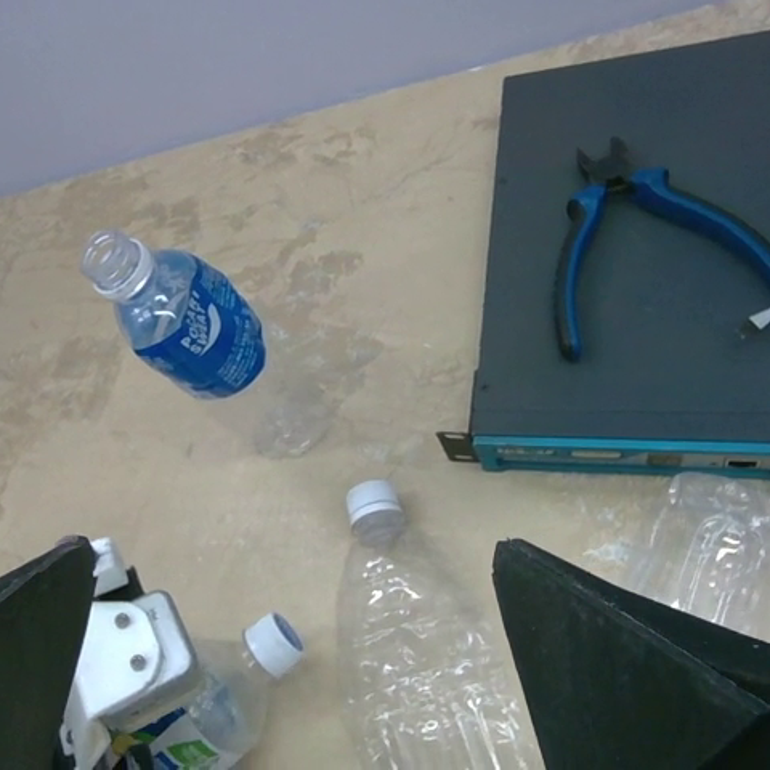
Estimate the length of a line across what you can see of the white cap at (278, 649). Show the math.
Actual size ≈ 3.2 cm
Opposite edges: (257, 621), (292, 668)
Apparent size = √((292 - 257)² + (668 - 621)²) = 59 px
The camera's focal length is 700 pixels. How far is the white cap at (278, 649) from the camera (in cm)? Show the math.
Distance = focal length × actual size / apparent size = 700 × 3.2 / 59 = 38.0 cm
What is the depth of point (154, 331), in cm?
34.3
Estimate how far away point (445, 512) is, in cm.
41.7
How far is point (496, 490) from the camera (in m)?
0.411
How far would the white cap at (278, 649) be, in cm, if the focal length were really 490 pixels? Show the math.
Distance = focal length × actual size / apparent size = 490 × 3.2 / 59 = 26.6 cm
